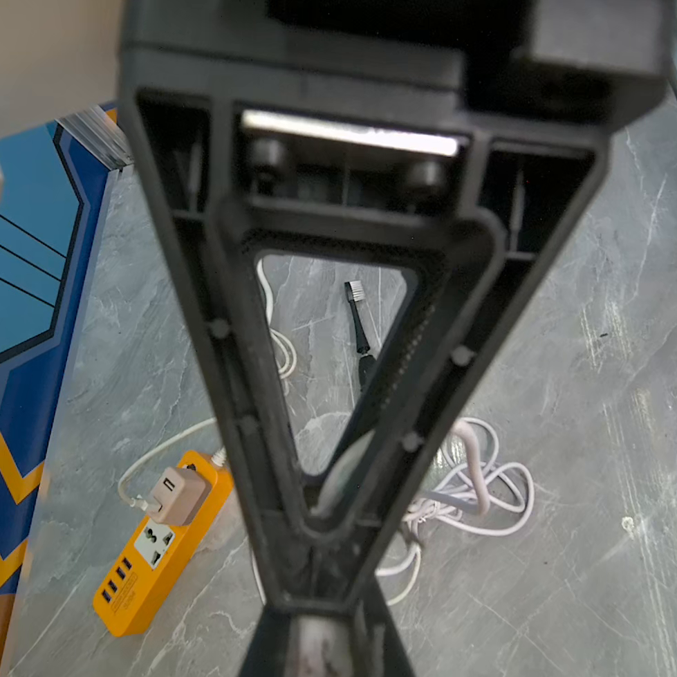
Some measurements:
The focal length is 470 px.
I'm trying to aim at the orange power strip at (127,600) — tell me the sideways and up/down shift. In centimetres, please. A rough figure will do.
18 centimeters to the left; 31 centimeters down.

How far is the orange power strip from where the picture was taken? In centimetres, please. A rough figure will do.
42 centimeters.

